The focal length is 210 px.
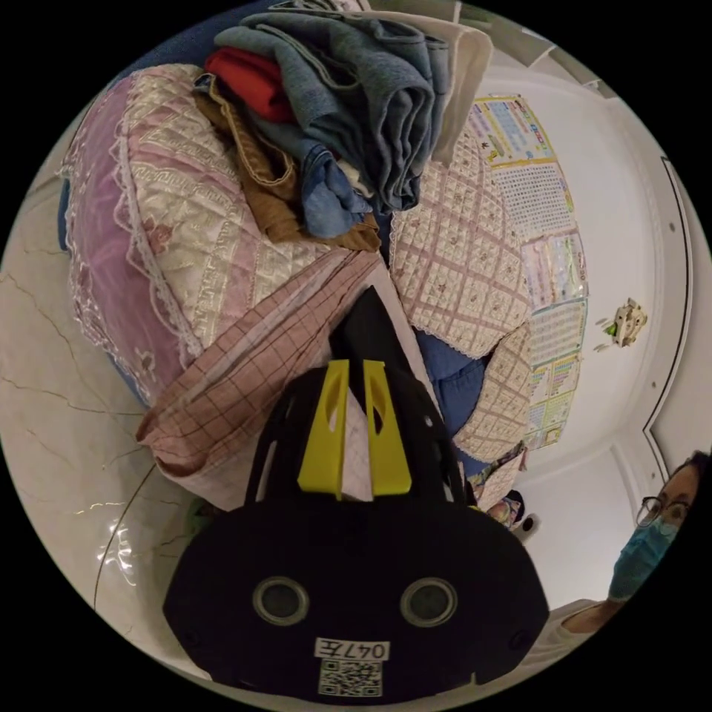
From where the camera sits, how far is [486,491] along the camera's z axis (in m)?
1.810

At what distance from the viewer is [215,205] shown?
0.150 metres

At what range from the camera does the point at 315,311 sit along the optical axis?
0.846ft

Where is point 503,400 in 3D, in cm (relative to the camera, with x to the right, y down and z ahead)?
(103.2, 27.3, 126.0)

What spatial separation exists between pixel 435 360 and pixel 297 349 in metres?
0.987

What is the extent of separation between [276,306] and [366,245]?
1.529 ft

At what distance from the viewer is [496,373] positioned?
46.30 inches

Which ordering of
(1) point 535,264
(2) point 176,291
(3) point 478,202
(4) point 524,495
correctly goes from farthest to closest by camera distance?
(4) point 524,495
(1) point 535,264
(3) point 478,202
(2) point 176,291

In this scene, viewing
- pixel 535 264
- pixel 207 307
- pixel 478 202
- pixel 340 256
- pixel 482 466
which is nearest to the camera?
pixel 207 307

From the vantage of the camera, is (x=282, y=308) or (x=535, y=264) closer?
(x=282, y=308)

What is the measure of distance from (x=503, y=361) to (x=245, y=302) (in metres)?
1.423

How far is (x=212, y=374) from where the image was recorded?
158 millimetres

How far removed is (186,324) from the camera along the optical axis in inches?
5.53

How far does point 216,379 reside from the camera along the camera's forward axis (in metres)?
0.160

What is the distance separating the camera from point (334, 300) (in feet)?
1.005

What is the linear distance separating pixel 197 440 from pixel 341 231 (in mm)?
327

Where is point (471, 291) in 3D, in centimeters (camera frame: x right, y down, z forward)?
(53.9, -33.3, 88.1)

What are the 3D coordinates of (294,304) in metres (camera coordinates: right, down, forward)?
(-0.074, -0.068, 0.236)

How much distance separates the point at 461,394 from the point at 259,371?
4.221 feet

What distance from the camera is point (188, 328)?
142 mm

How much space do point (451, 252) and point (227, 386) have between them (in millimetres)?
948

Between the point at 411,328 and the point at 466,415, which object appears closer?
the point at 411,328

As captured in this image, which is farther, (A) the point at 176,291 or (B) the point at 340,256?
(B) the point at 340,256
